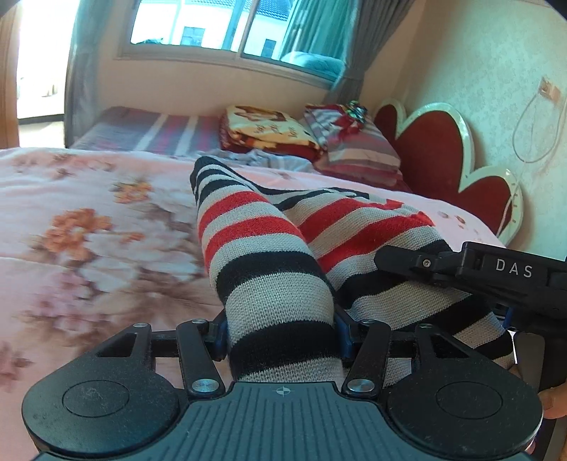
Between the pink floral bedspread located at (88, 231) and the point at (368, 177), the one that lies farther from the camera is the point at (368, 177).
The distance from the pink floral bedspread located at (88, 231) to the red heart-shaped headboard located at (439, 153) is 1605 millimetres.
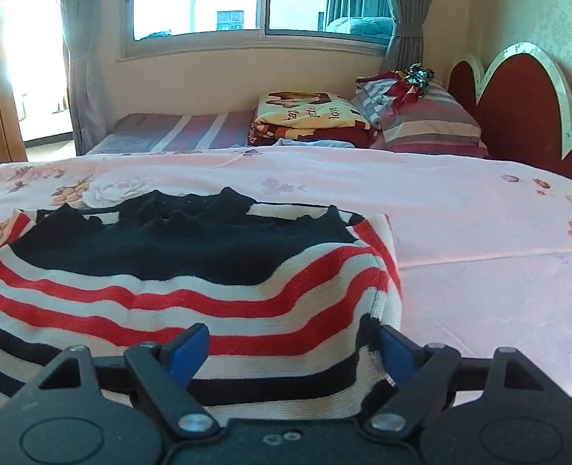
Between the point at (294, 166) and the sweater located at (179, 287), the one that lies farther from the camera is the point at (294, 166).
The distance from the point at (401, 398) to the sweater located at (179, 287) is 204 millimetres.
